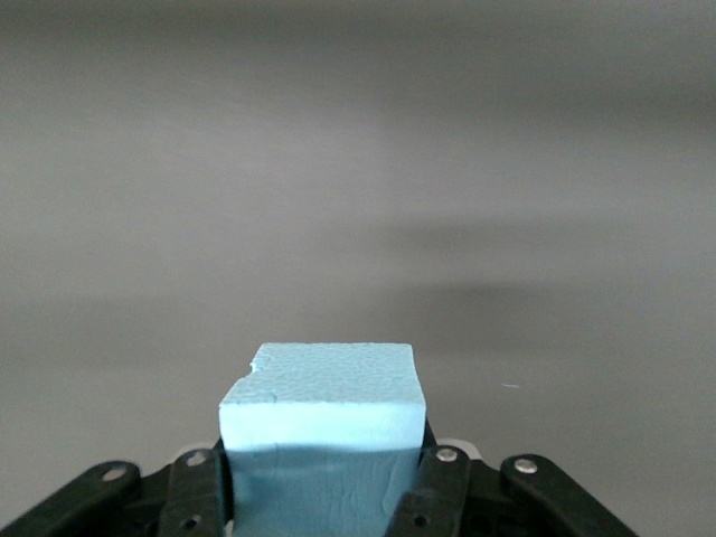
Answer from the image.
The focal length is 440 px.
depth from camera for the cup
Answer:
Not visible.
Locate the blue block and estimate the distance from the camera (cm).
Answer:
(322, 423), 11.6 cm
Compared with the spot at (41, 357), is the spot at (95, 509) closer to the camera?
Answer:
Yes.
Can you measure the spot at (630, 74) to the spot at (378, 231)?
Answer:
26.6 cm.
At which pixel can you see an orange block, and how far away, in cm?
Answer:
Can't see any orange block.
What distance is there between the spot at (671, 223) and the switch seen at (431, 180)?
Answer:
Switch not found.
